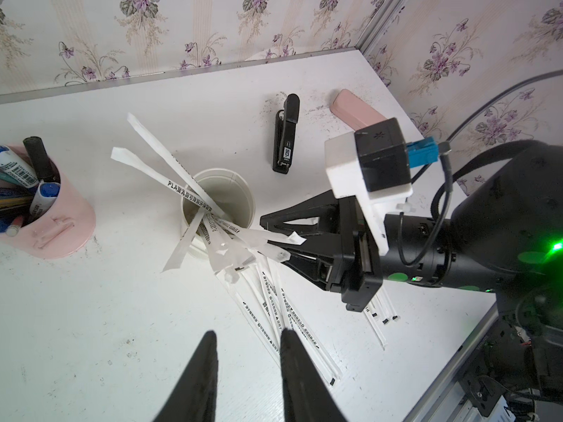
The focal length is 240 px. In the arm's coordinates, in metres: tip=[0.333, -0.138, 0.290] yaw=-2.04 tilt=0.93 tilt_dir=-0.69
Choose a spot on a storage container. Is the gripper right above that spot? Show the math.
Storage container: pixel (217, 173)
Where the gripper would land: (200, 329)
Error right in the picture ≈ -0.001 m
Error up in the picture ≈ 0.178 m
Picture right, in the arm's axes = (cos(yaw), sin(yaw)) = (cos(-2.04), sin(-2.04)) = (-0.452, -0.892)
Picture up, in the arm's axes = (-sin(yaw), cos(yaw)) = (0.892, -0.452)
Move = error right × picture right + error up × picture up = -0.001 × (-0.452, -0.892) + 0.178 × (0.892, -0.452) = (0.159, -0.080) m
Goal = tip + move = (0.333, -0.138) + (0.159, -0.080) = (0.492, -0.218) m
Length of the move = √(0.159² + (-0.080)²) = 0.178 m
Lined up (within 0.02 m)? 0.178 ≥ 0.02, so no
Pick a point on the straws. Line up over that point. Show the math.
Straws: pixel (173, 185)
Where the gripper would land: (200, 329)
Error right in the picture ≈ -0.051 m
Error up in the picture ≈ 0.134 m
Picture right, in the arm's axes = (cos(yaw), sin(yaw)) = (cos(-2.04), sin(-2.04)) = (-0.452, -0.892)
Picture up, in the arm's axes = (-sin(yaw), cos(yaw)) = (0.892, -0.452)
Move = error right × picture right + error up × picture up = -0.051 × (-0.452, -0.892) + 0.134 × (0.892, -0.452) = (0.143, -0.015) m
Goal = tip + move = (0.333, -0.138) + (0.143, -0.015) = (0.476, -0.153) m
Length of the move = √(0.143² + (-0.015)²) = 0.144 m
Lined up to begin with (within 0.02 m)? 0.144 ≥ 0.02, so no
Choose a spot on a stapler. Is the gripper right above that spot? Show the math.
Stapler: pixel (285, 142)
Where the gripper would land: (200, 329)
Error right in the picture ≈ 0.129 m
Error up in the picture ≈ 0.302 m
Picture right, in the arm's axes = (cos(yaw), sin(yaw)) = (cos(-2.04), sin(-2.04)) = (-0.452, -0.892)
Picture up, in the arm's axes = (-sin(yaw), cos(yaw)) = (0.892, -0.452)
Move = error right × picture right + error up × picture up = 0.129 × (-0.452, -0.892) + 0.302 × (0.892, -0.452) = (0.211, -0.252) m
Goal = tip + move = (0.333, -0.138) + (0.211, -0.252) = (0.544, -0.390) m
Length of the move = √(0.211² + (-0.252)²) = 0.329 m
Lined up (within 0.02 m)? 0.329 ≥ 0.02, so no
